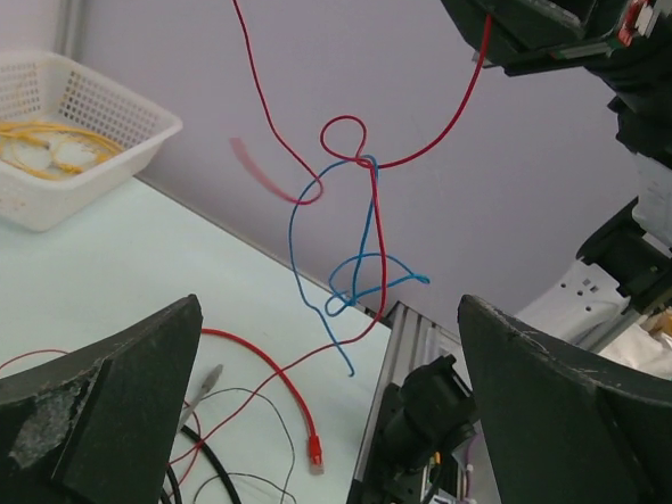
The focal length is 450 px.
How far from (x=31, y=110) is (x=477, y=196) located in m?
0.752

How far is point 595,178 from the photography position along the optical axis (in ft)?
2.154

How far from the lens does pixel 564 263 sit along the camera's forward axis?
0.724 meters

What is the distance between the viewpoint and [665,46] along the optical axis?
0.645 feet

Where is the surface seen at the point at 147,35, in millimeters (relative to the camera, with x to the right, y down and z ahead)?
(-312, -358, 730)

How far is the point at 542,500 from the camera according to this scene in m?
0.091

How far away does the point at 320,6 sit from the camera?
648mm

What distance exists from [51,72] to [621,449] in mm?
915

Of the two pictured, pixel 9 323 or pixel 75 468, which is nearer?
pixel 75 468

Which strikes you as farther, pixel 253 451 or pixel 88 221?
pixel 88 221

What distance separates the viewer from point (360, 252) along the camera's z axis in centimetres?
80.2

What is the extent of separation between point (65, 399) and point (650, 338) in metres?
0.995

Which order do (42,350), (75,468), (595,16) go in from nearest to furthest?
1. (75,468)
2. (595,16)
3. (42,350)

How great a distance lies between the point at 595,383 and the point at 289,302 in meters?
0.626

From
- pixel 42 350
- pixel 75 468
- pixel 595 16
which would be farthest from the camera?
pixel 42 350

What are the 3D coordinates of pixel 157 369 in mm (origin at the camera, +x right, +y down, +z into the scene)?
(-45, 30, 112)

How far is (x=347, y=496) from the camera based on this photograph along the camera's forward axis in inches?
18.90

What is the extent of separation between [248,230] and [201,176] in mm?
131

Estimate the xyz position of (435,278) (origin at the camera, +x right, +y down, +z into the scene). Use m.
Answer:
(0.176, 0.046, 0.790)

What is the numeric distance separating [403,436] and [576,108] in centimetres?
50.1

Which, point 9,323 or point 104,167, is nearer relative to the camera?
point 9,323

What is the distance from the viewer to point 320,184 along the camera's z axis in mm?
767

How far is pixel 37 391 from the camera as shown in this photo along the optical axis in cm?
7.3
